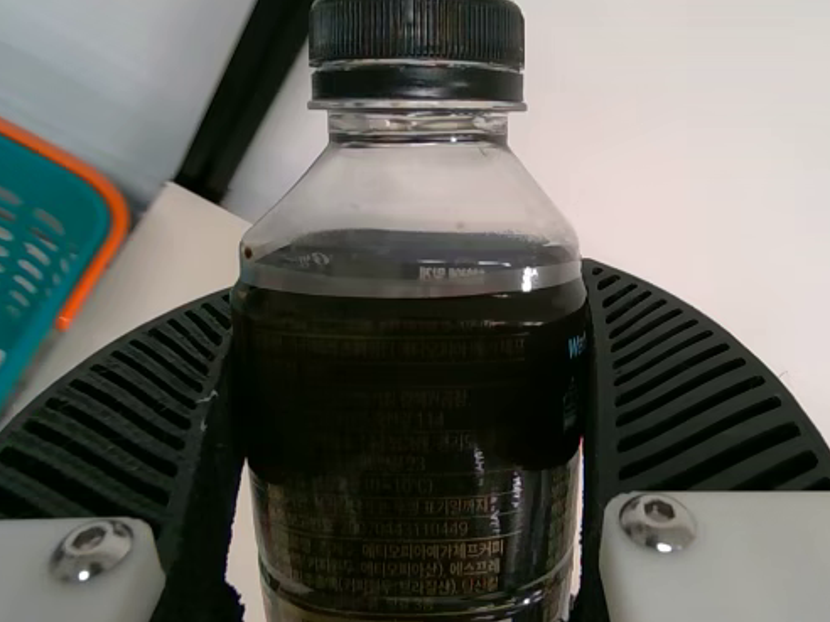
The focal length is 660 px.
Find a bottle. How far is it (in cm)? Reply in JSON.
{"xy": [409, 299], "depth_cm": 9.3}
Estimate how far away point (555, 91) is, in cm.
47.9
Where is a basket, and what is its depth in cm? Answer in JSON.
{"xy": [29, 223], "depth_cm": 43.6}
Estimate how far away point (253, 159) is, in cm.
54.6
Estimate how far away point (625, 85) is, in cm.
47.0
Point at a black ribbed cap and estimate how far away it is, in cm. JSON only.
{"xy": [360, 27], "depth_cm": 10.0}
